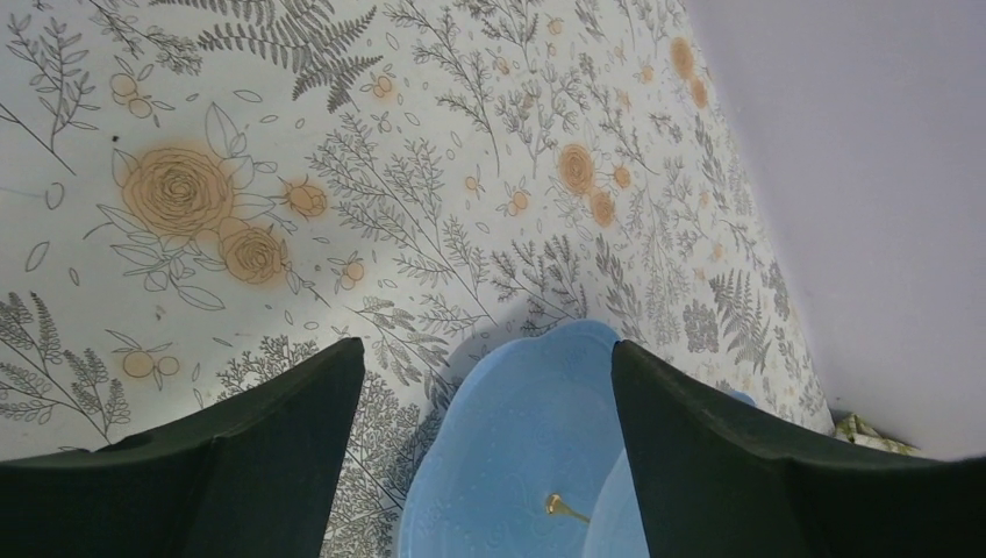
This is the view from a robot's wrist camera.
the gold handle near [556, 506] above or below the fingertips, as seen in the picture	below
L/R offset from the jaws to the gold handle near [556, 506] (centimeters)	right by 4
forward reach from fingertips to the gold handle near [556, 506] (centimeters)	2
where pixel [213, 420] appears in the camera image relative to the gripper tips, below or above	below
